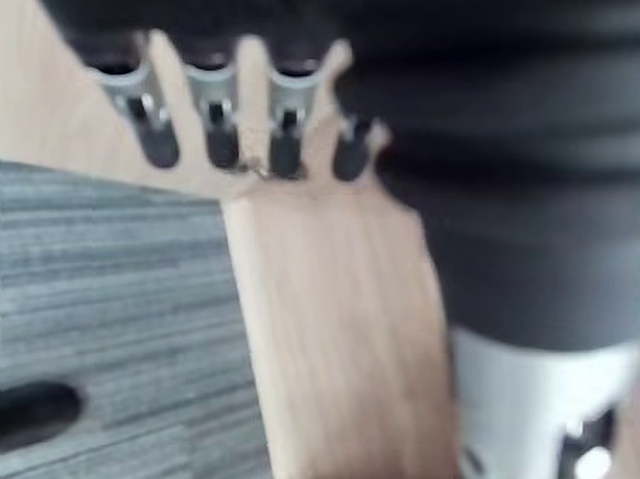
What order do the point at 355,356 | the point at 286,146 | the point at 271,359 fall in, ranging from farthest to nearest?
the point at 355,356 → the point at 271,359 → the point at 286,146

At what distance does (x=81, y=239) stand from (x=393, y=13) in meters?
0.582

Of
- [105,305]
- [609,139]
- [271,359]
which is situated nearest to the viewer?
[609,139]

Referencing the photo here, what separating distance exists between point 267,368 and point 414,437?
263 mm

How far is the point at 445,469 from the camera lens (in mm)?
682

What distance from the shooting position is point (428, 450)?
0.676 meters

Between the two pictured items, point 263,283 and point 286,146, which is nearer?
point 286,146

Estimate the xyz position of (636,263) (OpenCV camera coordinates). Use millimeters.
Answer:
(36, 3, 51)

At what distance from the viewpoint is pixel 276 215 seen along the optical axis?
63.0cm

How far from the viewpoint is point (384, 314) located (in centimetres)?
69.9

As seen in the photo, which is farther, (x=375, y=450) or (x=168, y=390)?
(x=375, y=450)

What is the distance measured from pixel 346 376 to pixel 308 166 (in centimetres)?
31.4

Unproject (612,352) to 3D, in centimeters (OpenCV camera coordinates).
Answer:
(3.8, 1.5, 5.9)

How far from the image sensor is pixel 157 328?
563 mm

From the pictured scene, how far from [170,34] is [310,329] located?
0.571 meters

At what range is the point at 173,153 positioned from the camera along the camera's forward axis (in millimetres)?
146

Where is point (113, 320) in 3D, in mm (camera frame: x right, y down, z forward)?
(-269, 104, 534)

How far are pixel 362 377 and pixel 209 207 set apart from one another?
0.350 m

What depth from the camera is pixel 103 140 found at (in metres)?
0.426

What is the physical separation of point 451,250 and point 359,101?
2.4 cm

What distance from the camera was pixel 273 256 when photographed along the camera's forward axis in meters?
0.615

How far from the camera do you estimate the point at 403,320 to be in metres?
0.717

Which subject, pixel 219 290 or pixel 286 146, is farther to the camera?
pixel 219 290
